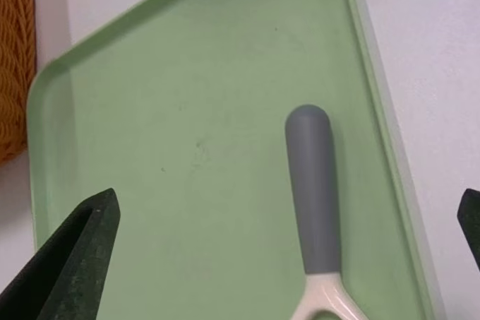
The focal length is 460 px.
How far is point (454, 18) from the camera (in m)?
0.21
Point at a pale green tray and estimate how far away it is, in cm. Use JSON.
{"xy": [161, 104], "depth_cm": 30.0}
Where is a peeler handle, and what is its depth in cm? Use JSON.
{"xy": [308, 131], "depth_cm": 21.9}
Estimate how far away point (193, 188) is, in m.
0.28
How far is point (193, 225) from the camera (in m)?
0.28
